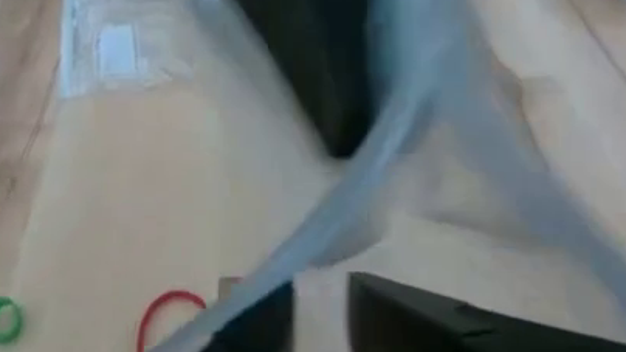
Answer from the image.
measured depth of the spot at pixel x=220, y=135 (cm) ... 27
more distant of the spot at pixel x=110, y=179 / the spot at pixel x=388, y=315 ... spot at pixel x=110, y=179
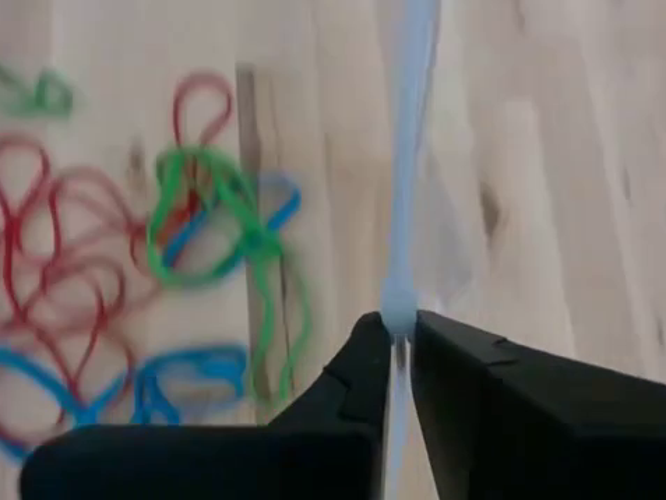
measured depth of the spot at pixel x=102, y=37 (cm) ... 23
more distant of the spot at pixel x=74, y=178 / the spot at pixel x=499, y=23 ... spot at pixel x=499, y=23
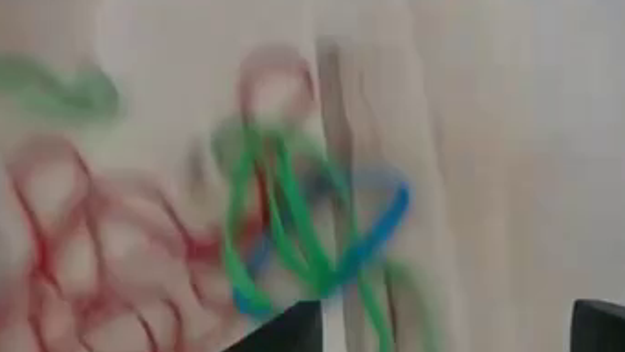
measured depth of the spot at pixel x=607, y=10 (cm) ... 27
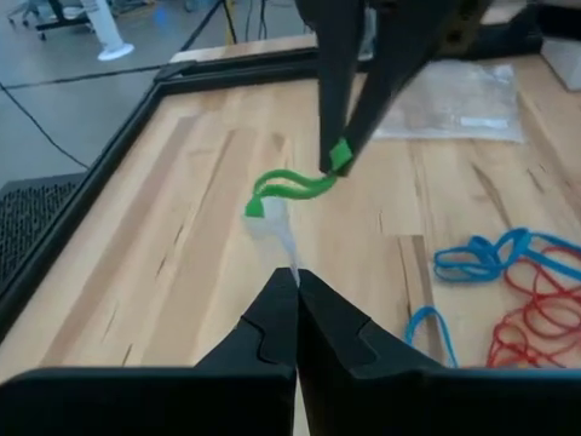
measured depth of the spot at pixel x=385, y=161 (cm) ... 42
